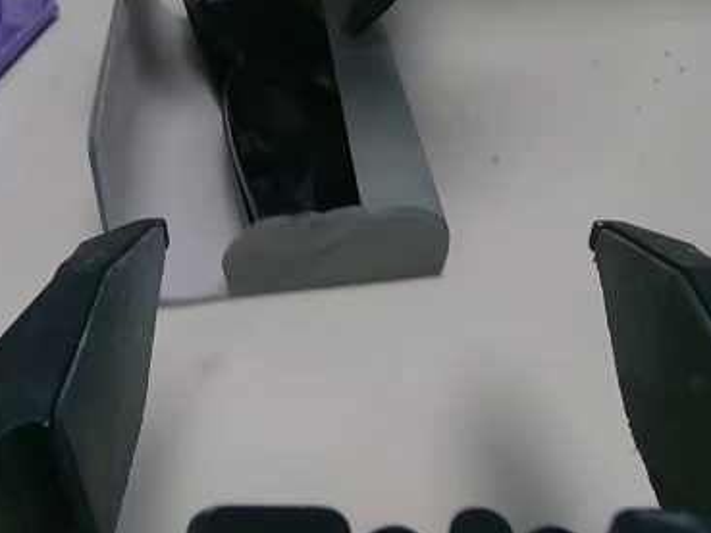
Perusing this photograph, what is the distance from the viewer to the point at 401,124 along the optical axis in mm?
208

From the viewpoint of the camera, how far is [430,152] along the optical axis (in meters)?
0.237

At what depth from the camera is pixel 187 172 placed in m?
0.234

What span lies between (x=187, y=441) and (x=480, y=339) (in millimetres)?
73

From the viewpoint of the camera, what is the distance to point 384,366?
7.23 inches

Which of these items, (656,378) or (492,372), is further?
(492,372)

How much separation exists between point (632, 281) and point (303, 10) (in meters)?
0.179

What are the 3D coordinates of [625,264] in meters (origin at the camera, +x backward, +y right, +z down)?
(-0.114, 0.040, -0.001)

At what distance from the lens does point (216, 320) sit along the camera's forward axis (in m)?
0.195

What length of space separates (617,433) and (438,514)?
0.044 m

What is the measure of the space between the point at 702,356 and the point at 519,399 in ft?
0.282

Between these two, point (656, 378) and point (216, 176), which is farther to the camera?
point (216, 176)

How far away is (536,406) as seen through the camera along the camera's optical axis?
175 millimetres

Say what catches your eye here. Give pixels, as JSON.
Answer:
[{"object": "grey glasses case", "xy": [376, 151]}]

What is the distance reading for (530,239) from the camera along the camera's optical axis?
8.26 inches

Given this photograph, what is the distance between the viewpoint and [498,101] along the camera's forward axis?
0.254m

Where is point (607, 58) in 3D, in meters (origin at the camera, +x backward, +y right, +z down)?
(-0.269, 0.091, -0.075)

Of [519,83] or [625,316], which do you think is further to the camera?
[519,83]
